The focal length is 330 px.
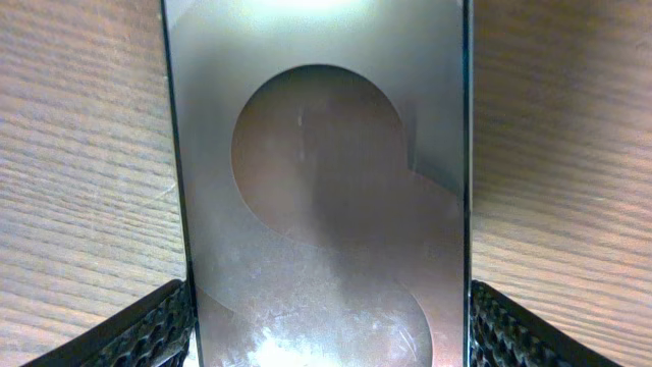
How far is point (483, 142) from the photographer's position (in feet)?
0.336

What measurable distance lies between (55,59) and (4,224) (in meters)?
0.066

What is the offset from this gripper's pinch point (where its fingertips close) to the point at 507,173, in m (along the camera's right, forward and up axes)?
(0.058, 0.010, 0.037)

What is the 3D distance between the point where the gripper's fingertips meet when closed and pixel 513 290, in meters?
0.074

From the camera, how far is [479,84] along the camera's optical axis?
96 millimetres

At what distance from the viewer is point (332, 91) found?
0.261 feet

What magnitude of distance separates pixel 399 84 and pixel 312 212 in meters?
0.038

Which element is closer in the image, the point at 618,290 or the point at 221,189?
the point at 221,189

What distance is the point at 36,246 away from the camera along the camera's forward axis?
121 millimetres

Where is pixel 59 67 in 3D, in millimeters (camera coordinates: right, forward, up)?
(-81, 98, 35)

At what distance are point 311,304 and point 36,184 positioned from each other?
10.3cm

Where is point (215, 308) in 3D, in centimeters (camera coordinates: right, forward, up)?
(-3.2, 9.2, -3.5)

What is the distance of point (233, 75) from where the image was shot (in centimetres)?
8.3

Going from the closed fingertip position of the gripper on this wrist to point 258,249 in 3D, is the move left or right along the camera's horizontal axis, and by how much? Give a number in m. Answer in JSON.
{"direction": "left", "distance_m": 0.017}

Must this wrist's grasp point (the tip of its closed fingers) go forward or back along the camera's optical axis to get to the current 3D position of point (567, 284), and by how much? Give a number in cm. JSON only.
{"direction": "forward", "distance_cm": 2.5}

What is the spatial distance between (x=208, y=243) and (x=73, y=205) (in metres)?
0.063

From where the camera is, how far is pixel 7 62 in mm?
98

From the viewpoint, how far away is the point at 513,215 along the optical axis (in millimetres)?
111

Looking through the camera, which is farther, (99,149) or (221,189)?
(99,149)

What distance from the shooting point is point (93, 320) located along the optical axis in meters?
0.133

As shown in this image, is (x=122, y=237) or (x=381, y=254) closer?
(x=381, y=254)

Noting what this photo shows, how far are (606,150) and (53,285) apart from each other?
0.201 meters

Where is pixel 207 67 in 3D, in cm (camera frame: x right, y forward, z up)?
(-3.1, 8.4, 3.0)

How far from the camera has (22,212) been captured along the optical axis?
116 mm
